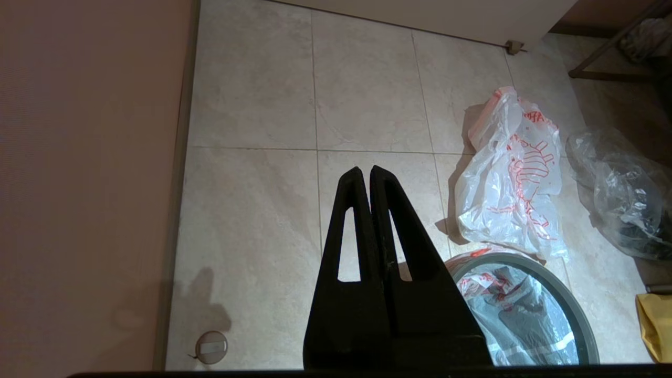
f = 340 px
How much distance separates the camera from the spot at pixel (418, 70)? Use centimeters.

102.6

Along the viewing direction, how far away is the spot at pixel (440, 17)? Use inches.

40.6

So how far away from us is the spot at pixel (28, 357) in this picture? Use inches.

12.1

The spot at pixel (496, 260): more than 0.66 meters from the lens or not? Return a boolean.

False

